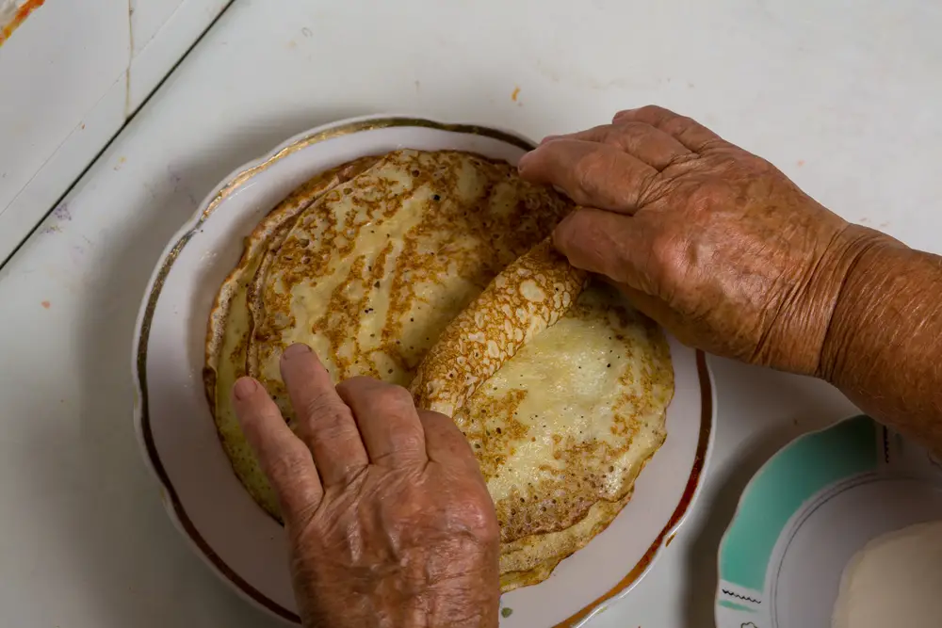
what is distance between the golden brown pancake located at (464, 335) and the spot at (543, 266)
Around 5.0 cm.

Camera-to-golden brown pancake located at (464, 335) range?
Around 42.2 cm.

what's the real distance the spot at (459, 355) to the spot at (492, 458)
Around 5.2 cm.

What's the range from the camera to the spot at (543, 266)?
Around 44.6 cm.

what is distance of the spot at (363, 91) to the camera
Around 54.8 cm.

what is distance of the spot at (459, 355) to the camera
Around 41.8 cm.

